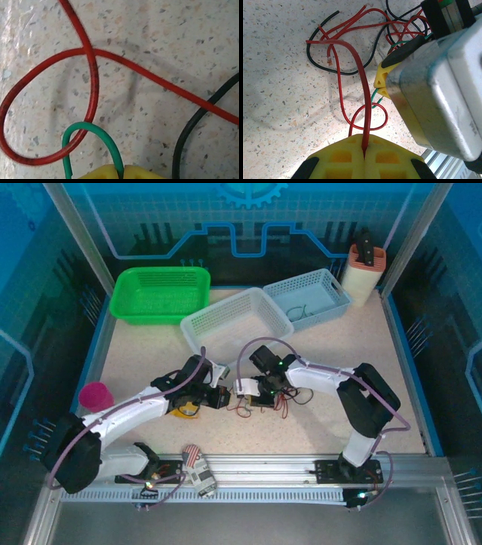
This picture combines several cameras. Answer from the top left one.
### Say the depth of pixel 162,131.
Approximately 0.124m.

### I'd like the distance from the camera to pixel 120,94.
Approximately 0.125m.

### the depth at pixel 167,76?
Approximately 0.124m.

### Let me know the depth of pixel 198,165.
Approximately 0.124m.

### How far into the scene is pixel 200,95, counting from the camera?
Approximately 0.124m.

